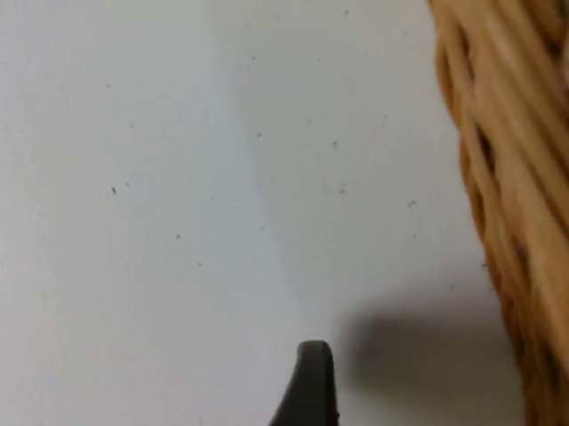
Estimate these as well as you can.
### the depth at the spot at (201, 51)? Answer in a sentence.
The spot at (201, 51) sits 13.5 centimeters from the camera.

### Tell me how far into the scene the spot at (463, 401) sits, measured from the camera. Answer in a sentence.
The range from the camera to the spot at (463, 401) is 14.0 centimeters.

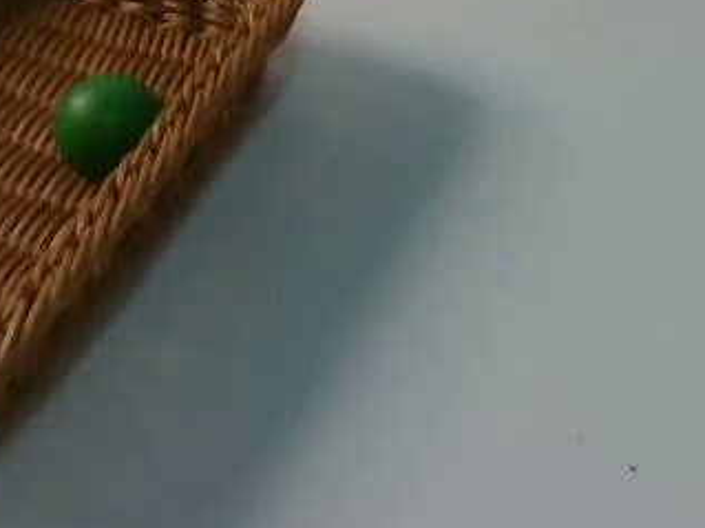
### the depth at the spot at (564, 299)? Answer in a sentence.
The spot at (564, 299) sits 50.9 centimeters from the camera.

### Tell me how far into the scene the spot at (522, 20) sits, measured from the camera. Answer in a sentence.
The range from the camera to the spot at (522, 20) is 63.0 centimeters.

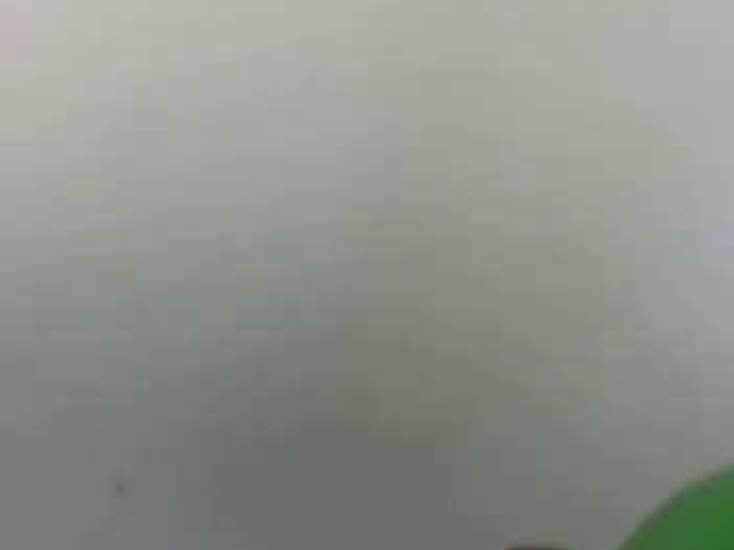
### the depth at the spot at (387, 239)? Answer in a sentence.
The spot at (387, 239) sits 17.4 centimeters from the camera.

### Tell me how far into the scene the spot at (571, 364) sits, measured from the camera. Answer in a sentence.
The range from the camera to the spot at (571, 364) is 17.2 centimeters.

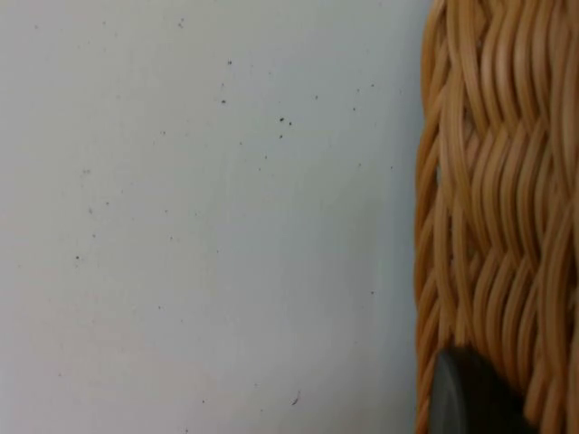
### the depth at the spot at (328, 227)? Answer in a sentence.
The spot at (328, 227) sits 20.4 centimeters from the camera.

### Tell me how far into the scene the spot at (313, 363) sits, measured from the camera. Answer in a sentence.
The range from the camera to the spot at (313, 363) is 20.7 centimeters.

